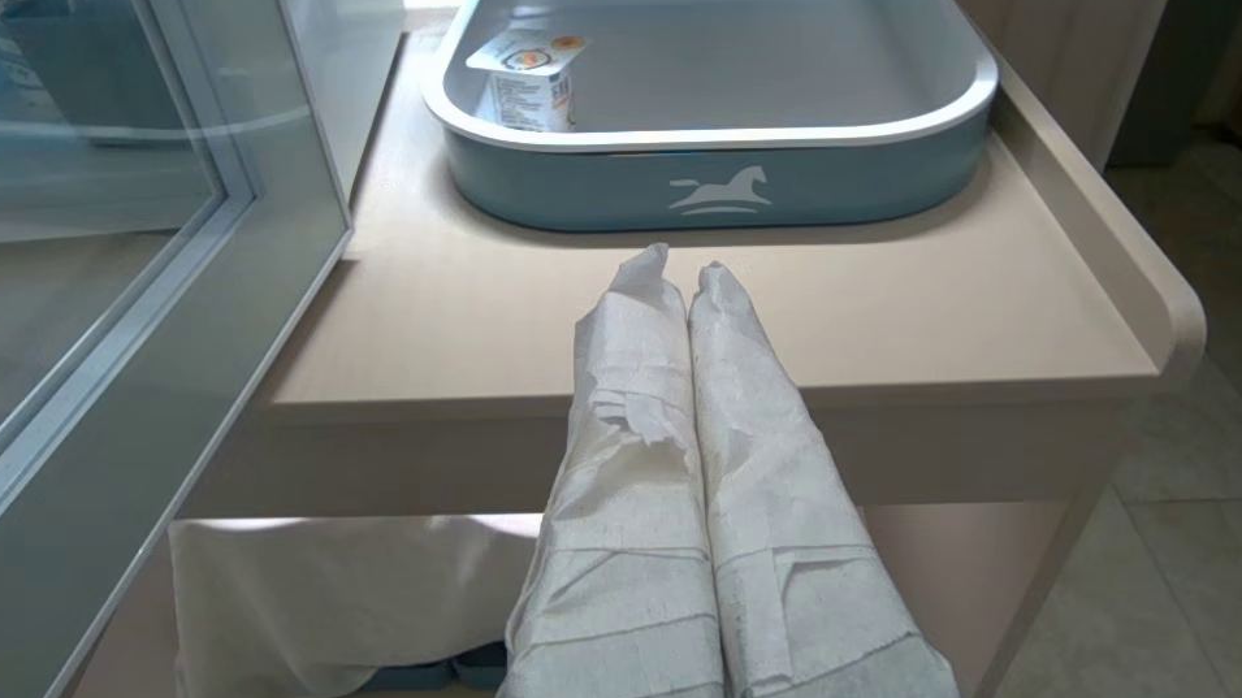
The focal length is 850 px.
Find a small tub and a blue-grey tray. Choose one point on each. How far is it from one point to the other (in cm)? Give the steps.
Small tub: at (529, 83), depth ≈ 51.4 cm
Blue-grey tray: at (712, 180), depth ≈ 47.0 cm
Difference in the image plane ≈ 12.6 cm
Depth difference = 51.4 - 47.0 = 4.4 cm
Distance = √(difference in the image plane² + depth difference²) = √(12.6² + 4.4²) = 13.3 cm
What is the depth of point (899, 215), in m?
0.488
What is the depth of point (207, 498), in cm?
46.5
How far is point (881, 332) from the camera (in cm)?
41.9
